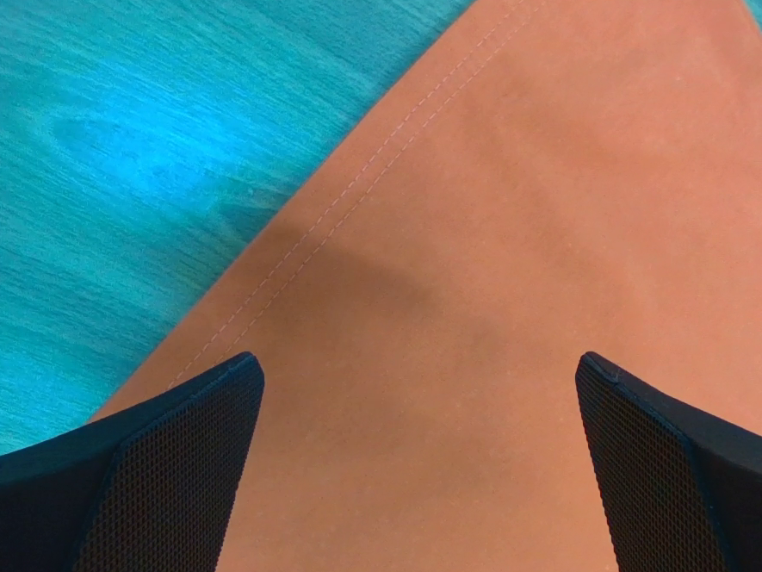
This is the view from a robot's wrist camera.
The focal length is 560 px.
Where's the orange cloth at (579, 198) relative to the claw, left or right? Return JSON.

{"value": "right"}

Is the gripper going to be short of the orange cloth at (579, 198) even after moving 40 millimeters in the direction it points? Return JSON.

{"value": true}

